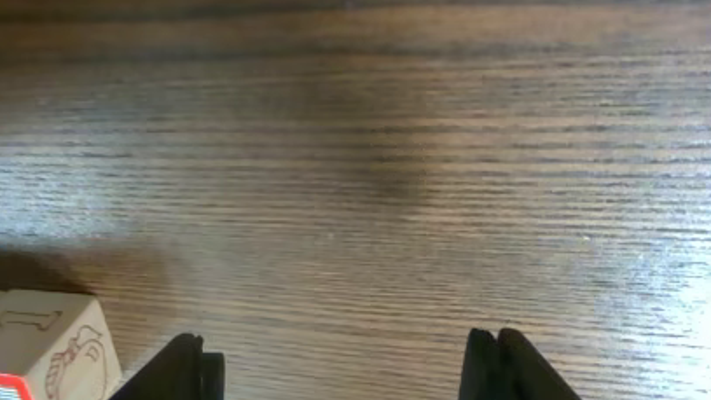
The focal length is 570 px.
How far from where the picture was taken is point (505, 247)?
12.3 cm

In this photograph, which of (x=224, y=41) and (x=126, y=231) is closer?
(x=224, y=41)

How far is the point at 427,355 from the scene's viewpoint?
14.1cm

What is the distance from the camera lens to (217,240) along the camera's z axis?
0.136 m

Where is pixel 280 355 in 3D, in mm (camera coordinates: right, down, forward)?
(-20, 40, 150)

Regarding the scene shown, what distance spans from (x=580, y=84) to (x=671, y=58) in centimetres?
1.5

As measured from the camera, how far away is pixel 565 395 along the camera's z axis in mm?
73

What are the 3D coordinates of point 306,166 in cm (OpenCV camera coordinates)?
(-1.1, -0.7, 12.2)

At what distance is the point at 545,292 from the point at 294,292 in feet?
0.187

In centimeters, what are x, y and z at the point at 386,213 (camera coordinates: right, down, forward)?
(0.6, 0.3, 12.4)

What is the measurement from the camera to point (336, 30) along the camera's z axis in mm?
107

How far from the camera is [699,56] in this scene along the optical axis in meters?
0.099

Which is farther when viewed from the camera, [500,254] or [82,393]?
[82,393]

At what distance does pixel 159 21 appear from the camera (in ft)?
0.368

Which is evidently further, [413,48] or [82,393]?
[82,393]

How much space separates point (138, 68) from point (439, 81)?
64 millimetres

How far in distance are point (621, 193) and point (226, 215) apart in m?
0.084

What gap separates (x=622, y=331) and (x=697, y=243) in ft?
0.081

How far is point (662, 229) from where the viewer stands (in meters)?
0.115

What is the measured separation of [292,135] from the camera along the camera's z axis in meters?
0.119

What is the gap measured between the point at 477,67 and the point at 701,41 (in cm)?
3.6
